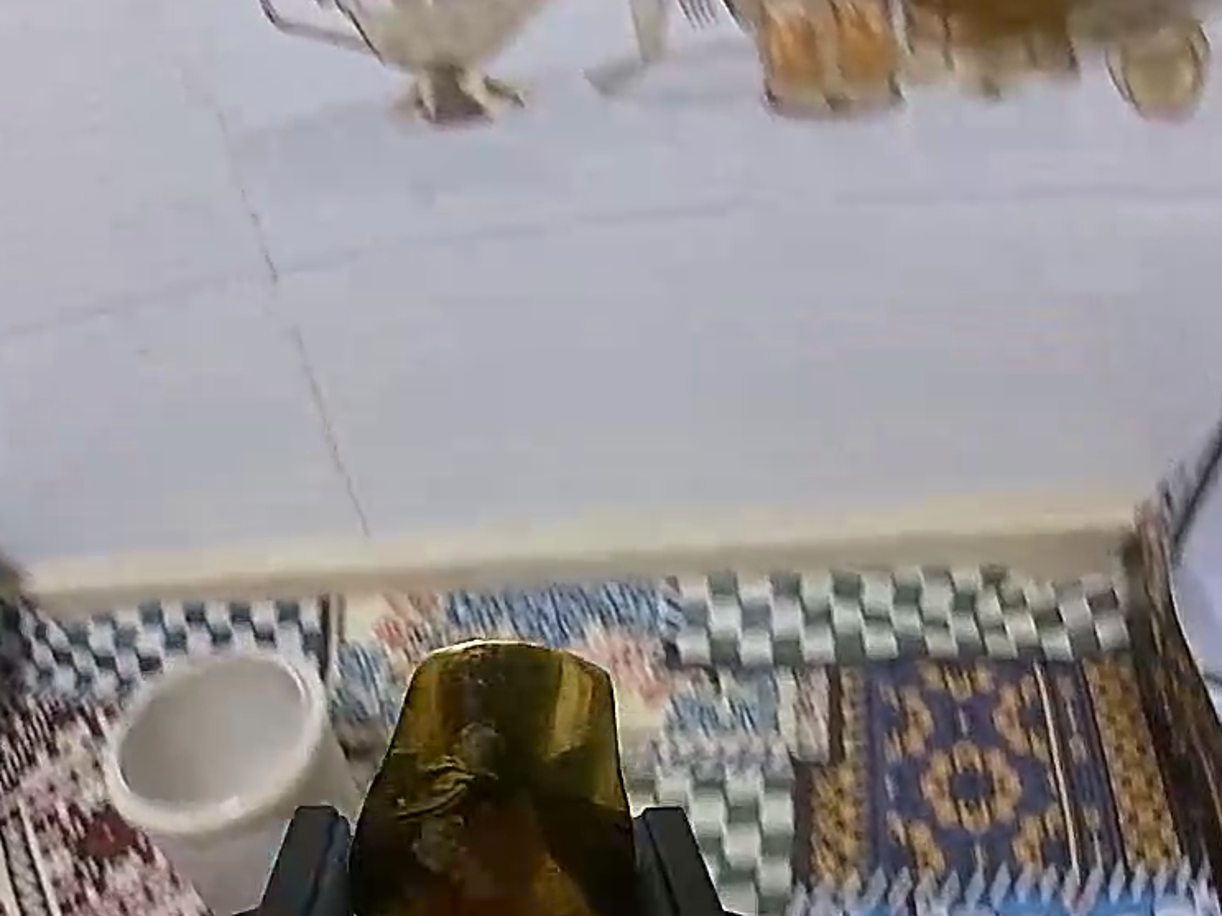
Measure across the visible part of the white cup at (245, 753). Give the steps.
Actual span ≈ 8.6 cm
Opposite edges: (151, 838), (322, 686)
Span in the image = √((322 - 151)² + (838 - 686)²) = 229 px
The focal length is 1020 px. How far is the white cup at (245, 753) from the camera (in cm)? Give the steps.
Distance from the camera = focal length · actual span / span in the image = 1020 · 8.6 / 229 = 38.3 cm
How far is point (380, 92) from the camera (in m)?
0.365
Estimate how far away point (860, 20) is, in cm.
31.1
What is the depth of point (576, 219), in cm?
38.9
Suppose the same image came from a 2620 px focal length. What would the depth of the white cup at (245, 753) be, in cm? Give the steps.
Distance from the camera = focal length · actual span / span in the image = 2620 · 8.6 / 229 = 98.4 cm
